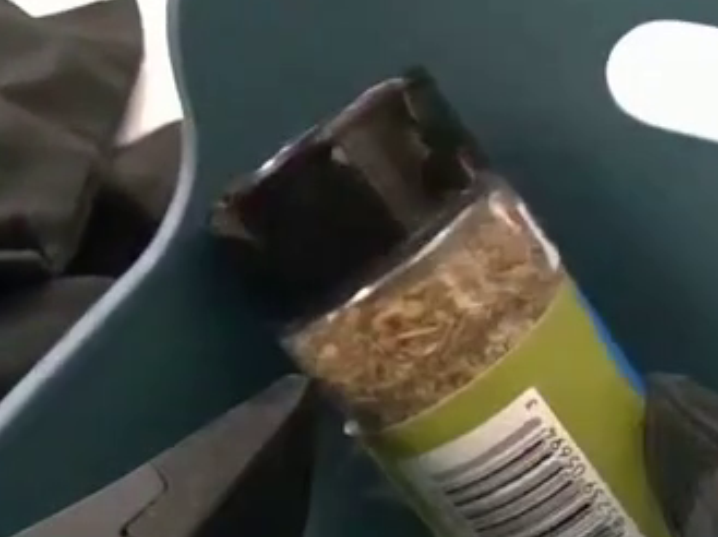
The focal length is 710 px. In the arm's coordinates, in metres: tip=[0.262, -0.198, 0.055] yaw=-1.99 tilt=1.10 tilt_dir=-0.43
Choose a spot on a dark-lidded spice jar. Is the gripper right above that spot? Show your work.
Dark-lidded spice jar: at (472, 391)
Going straight down, the gripper lands at: (489, 412)
Error right in the picture ≈ -0.004 m
Error up in the picture ≈ -0.004 m
Picture right, in the arm's axes = (cos(yaw), sin(yaw)) = (cos(-1.99), sin(-1.99)) = (-0.407, -0.913)
Picture up, in the arm's axes = (-sin(yaw), cos(yaw)) = (0.913, -0.407)
Move = error right × picture right + error up × picture up = -0.004 × (-0.407, -0.913) + (-0.004) × (0.913, -0.407) = (-0.002, 0.005) m
Goal = tip + move = (0.262, -0.198) + (-0.002, 0.005) = (0.260, -0.193) m
Distance to move = √((-0.002)² + 0.005²) = 0.005 m
Lined up (within 0.02 m)? 0.005 < 0.02, so yes
